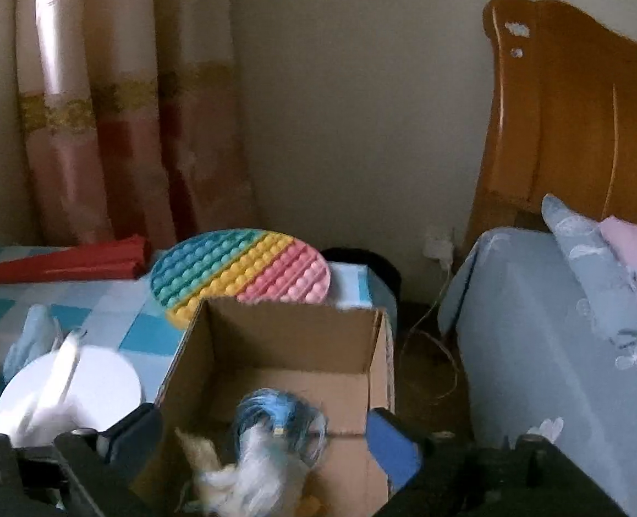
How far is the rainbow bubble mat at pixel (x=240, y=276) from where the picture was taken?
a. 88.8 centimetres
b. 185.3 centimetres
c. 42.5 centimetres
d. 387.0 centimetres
c

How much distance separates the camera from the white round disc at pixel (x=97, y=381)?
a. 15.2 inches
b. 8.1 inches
b

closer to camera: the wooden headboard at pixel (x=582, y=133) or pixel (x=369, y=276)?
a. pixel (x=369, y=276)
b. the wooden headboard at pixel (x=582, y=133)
a

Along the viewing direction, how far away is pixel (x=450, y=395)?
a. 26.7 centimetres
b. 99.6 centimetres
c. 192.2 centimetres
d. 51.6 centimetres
b

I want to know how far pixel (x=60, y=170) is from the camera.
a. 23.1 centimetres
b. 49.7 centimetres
b

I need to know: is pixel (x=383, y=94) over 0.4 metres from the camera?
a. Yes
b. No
a

